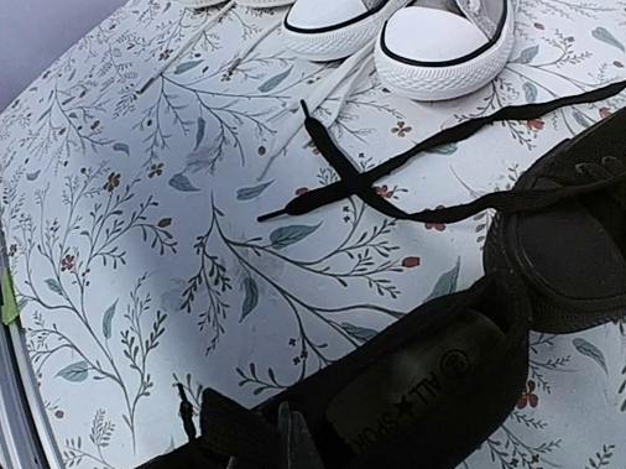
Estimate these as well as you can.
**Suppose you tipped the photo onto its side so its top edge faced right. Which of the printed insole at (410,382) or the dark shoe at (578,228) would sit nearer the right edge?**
the dark shoe

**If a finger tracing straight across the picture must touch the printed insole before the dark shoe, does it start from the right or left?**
left

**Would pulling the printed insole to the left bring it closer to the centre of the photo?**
yes

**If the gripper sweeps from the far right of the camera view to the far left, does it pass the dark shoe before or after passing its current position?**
before

